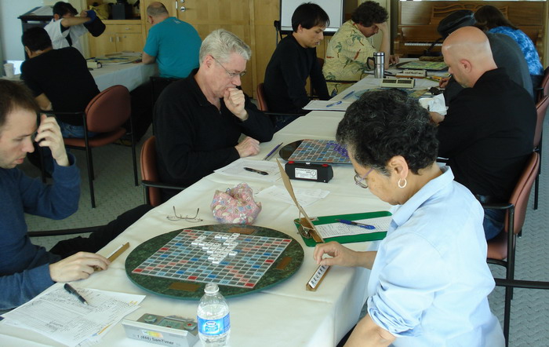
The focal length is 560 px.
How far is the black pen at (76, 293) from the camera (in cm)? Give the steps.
Edges: (64, 284), (87, 304)
Actual size parallel to the image plane: about 7.1 cm
Size in the image = sqrt((87 - 64)^2 + (304 - 284)^2) = 30 px
Distance from the camera = focal length * actual size / size in the image = 560 * 7.1 / 30 = 132.5 cm
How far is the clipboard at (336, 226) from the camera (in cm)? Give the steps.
Edges: (296, 229), (390, 221)
Actual size parallel to the image plane: about 28.2 cm
Size in the image = sqrt((390 - 296)^2 + (229 - 221)^2) = 94 px
Distance from the camera = focal length * actual size / size in the image = 560 * 28.2 / 94 = 168.0 cm
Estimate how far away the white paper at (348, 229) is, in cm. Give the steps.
Edges: (317, 232), (390, 223)
Actual size parallel to the image plane: about 22.1 cm
Size in the image = sqrt((390 - 317)^2 + (232 - 223)^2) = 74 px
Distance from the camera = focal length * actual size / size in the image = 560 * 22.1 / 74 = 167.2 cm
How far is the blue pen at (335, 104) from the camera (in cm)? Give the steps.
Edges: (326, 106), (342, 101)
Actual size parallel to the image plane: about 10.4 cm
Size in the image = sqrt((342 - 326)^2 + (106 - 101)^2) = 17 px
Distance from the camera = focal length * actual size / size in the image = 560 * 10.4 / 17 = 342.6 cm
